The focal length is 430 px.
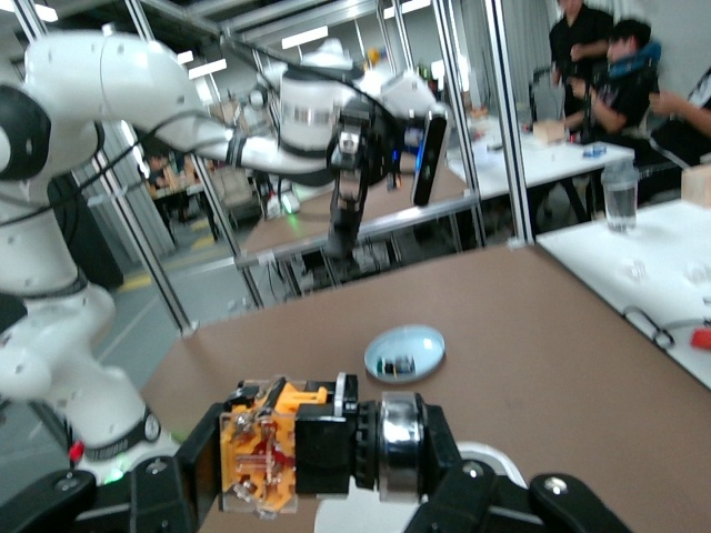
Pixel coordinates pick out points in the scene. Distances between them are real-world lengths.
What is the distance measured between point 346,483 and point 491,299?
1.032 meters

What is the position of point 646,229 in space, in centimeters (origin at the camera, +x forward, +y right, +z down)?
(122.9, 83.0, -11.2)

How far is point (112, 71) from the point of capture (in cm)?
51.9

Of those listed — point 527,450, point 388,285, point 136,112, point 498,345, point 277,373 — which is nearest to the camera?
point 136,112

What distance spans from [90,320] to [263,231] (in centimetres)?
168.3

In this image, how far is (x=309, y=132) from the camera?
1.723ft

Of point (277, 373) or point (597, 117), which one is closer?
point (277, 373)

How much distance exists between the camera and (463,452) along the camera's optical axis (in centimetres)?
51.8

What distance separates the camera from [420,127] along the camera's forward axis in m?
0.498

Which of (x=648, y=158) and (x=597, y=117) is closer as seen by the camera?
(x=648, y=158)

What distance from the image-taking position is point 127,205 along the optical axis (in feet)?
4.316

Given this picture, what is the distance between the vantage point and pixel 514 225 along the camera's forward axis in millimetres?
1370

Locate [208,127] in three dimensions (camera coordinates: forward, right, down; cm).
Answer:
(57.1, -20.0, -18.9)

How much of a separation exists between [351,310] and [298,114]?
803 millimetres

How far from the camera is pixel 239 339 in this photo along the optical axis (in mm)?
1282

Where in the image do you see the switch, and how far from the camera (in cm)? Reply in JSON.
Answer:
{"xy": [317, 442], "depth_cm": 13.0}

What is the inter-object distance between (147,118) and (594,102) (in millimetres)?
2967

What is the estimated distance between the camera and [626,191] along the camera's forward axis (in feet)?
3.956
